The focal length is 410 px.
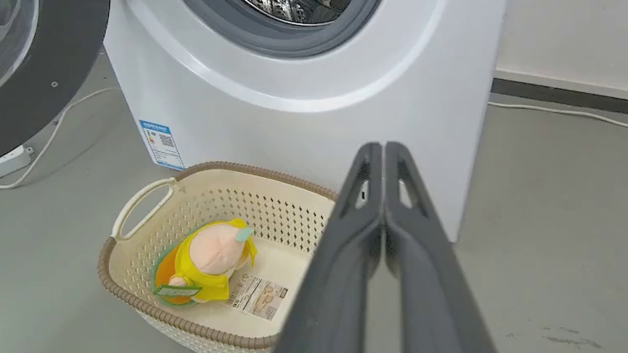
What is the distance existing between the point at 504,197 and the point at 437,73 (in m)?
0.410

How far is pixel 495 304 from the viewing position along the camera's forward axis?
0.616 meters

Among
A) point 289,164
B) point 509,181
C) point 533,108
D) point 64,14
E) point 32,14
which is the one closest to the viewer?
point 32,14

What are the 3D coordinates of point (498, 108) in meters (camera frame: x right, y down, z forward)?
(0.466, -0.171, 0.976)

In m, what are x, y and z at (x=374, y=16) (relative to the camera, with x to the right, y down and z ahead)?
(0.073, -0.195, 0.476)

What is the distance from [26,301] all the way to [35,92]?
349mm

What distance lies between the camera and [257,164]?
2.383 feet

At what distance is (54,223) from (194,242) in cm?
39.7

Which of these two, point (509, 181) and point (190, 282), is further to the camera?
point (509, 181)

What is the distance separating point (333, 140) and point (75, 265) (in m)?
0.485

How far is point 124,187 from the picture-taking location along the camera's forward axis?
0.880 metres

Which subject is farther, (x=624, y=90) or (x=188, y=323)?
(x=624, y=90)

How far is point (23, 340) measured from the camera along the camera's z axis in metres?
0.661

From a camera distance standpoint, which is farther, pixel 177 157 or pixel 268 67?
pixel 177 157

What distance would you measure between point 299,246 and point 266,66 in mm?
293

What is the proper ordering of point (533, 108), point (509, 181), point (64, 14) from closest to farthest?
point (64, 14) → point (509, 181) → point (533, 108)

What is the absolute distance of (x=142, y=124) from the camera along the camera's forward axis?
791 mm

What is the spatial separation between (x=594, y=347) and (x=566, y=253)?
161 millimetres

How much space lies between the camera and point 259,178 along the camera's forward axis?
0.652 meters

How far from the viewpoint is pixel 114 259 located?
0.568 metres

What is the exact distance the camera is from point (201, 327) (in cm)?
47.4

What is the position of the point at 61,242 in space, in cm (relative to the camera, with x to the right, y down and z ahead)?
(-43.6, 11.3, 79.1)

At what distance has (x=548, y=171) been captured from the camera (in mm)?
804
